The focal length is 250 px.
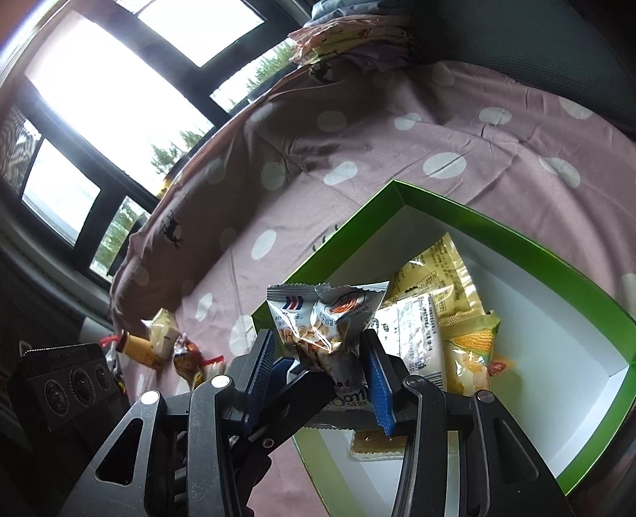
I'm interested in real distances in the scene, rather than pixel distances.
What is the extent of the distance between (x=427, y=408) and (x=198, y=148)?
4.727 feet

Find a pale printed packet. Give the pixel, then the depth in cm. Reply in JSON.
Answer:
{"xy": [413, 338], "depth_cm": 13.5}

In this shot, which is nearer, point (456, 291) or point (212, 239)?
point (456, 291)

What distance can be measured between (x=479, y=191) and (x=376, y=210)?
0.467 feet

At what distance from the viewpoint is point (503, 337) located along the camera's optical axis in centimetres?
14.7

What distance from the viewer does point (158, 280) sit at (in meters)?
0.628

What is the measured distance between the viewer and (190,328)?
48.7cm

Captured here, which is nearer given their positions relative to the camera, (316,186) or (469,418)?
(469,418)

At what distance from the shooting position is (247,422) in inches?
2.62

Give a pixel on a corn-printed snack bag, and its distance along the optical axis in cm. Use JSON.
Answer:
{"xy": [470, 350], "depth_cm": 11.6}

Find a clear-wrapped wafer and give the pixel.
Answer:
(373, 447)

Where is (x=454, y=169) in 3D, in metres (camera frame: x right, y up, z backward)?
(0.191, 0.141, -0.279)

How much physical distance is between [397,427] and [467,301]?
0.124 meters

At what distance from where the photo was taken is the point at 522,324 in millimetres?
141

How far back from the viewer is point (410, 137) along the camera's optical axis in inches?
14.89

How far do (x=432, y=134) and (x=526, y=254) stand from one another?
319 mm

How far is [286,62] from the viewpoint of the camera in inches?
38.72

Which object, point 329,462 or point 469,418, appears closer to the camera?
point 469,418

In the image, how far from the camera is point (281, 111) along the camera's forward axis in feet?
1.625

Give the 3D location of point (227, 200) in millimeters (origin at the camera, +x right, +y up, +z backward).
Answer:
(-225, 182, -577)
